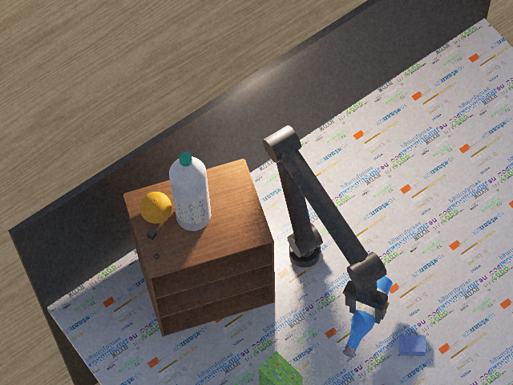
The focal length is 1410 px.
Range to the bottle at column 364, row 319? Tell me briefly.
The depth is 3.7 m.
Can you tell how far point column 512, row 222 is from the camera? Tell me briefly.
Approximately 4.0 m.
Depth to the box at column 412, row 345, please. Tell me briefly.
Close to 3.8 m.
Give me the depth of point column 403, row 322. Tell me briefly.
3.8 m.
